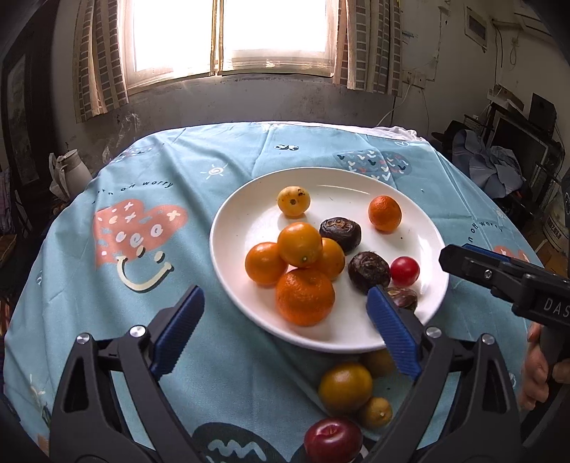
The distance of the point at (146,78) from the yellow fruit at (345,388) is about 127.8 centimeters.
Behind the orange at (300,244), at a greater camera distance, sits the point at (109,229), by 6.8 centimeters.
Of the yellow fruit at (345,388) and the point at (436,280), the more distant from the viewpoint is the point at (436,280).
From the viewpoint of this photo, the cloth at (142,178) is 33.9 centimeters away.
The point at (461,209) sits deeper in the scene than the point at (287,334), by 15.5 centimeters.
The point at (282,304) lies at roughly 15.1 centimeters from the camera.
The point at (146,78) lies at roughly 74.0 centimeters from the camera.
